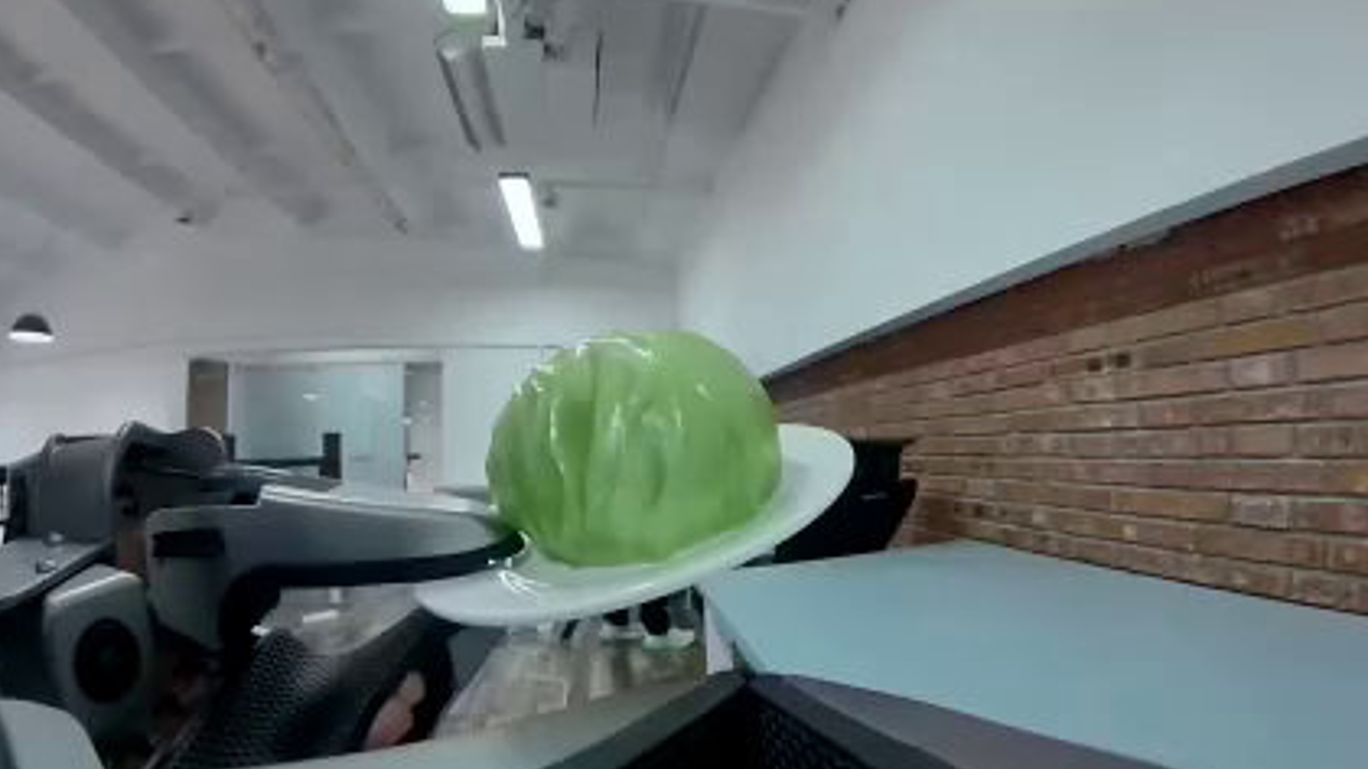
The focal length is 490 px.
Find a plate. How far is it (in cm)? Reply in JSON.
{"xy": [526, 591], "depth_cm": 11.5}
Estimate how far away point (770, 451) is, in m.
0.152
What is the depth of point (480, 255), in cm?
416.9
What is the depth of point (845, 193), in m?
1.671
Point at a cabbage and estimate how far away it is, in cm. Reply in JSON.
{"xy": [633, 448], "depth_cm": 13.1}
